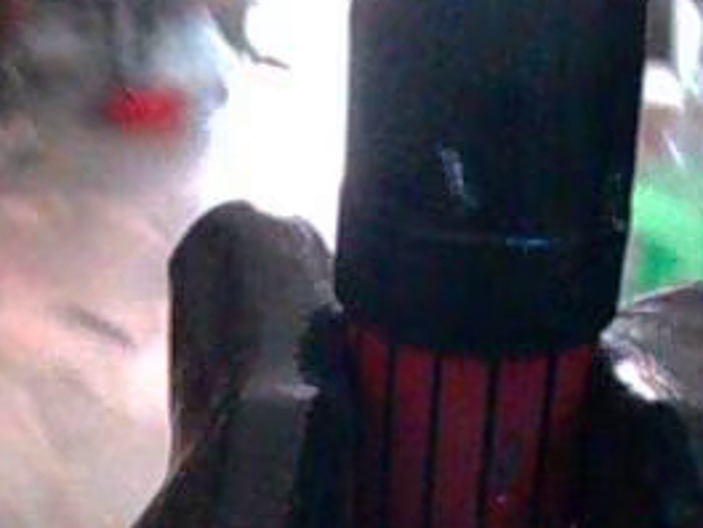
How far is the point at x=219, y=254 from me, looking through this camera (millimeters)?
The camera is 99 mm from the point at x=219, y=254.

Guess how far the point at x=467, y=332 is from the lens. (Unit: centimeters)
Looks like 8.0 cm.

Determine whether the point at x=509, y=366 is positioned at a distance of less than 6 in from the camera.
Yes.

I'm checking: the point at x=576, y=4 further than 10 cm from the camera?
No.

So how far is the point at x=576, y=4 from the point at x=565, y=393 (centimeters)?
I'd say 3.0 cm.

